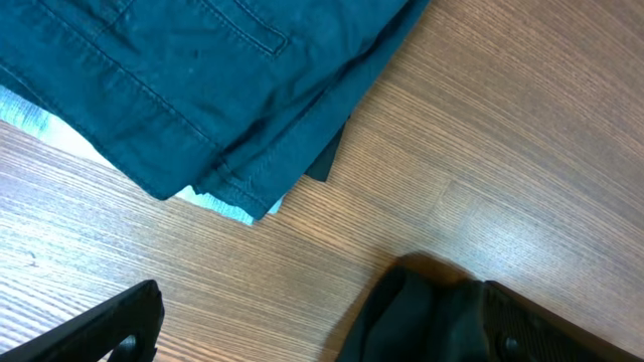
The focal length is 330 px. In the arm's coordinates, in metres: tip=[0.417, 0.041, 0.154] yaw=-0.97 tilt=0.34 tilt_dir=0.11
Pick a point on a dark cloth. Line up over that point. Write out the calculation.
Dark cloth: pixel (208, 88)
Spot straight below the gripper: (287, 190)
Error right in the picture ≈ -0.043 m
Error up in the picture ≈ 0.067 m
Picture right, in the arm's axes = (cos(yaw), sin(yaw)) = (cos(-0.97), sin(-0.97)) = (0.565, -0.825)
Picture up, in the arm's axes = (-sin(yaw), cos(yaw)) = (0.825, 0.565)
Move = error right × picture right + error up × picture up = -0.043 × (0.565, -0.825) + 0.067 × (0.825, 0.565) = (0.031, 0.073) m
New position = tip + move = (0.417, 0.041) + (0.031, 0.073) = (0.448, 0.114) m
Length of the move = √(0.031² + 0.073²) = 0.079 m
Already lined up (within 0.02 m)? 0.079 ≥ 0.02, so no
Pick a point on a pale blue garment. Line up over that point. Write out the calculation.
Pale blue garment: pixel (23, 115)
Spot straight below the gripper: (287, 190)
Error right in the picture ≈ -0.163 m
Error up in the picture ≈ 0.055 m
Picture right, in the arm's axes = (cos(yaw), sin(yaw)) = (cos(-0.97), sin(-0.97)) = (0.565, -0.825)
Picture up, in the arm's axes = (-sin(yaw), cos(yaw)) = (0.825, 0.565)
Move = error right × picture right + error up × picture up = -0.163 × (0.565, -0.825) + 0.055 × (0.825, 0.565) = (-0.047, 0.166) m
New position = tip + move = (0.417, 0.041) + (-0.047, 0.166) = (0.370, 0.207) m
Length of the move = √((-0.047)² + 0.166²) = 0.173 m
Already lined up (within 0.02 m)? 0.173 ≥ 0.02, so no
